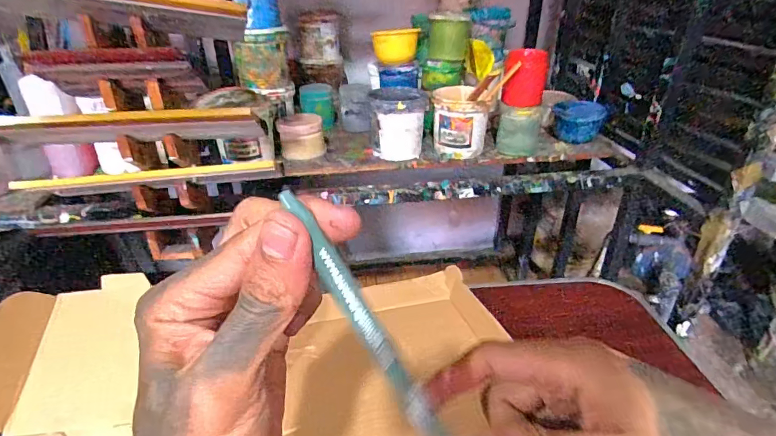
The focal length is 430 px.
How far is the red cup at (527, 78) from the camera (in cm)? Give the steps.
Opposite edges: (524, 48), (524, 107)
True size ~ 11.9 cm
Size in pixels = 107 - 48 = 59 px
Distance = focal length * true size / size in pixels = 430 * 11.9 / 59 = 86.7 cm
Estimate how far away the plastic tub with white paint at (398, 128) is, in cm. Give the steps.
Opposite edges: (398, 86), (398, 161)
True size ~ 16.1 cm
Size in pixels = 161 - 86 = 75 px
Distance = focal length * true size / size in pixels = 430 * 16.1 / 75 = 92.3 cm
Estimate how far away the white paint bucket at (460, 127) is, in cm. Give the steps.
Opposite edges: (461, 85), (460, 159)
True size ~ 16.0 cm
Size in pixels = sqrt((461 - 460)**2 + (159 - 85)**2) = 74 px
Distance = focal length * true size / size in pixels = 430 * 16.0 / 74 = 93.0 cm
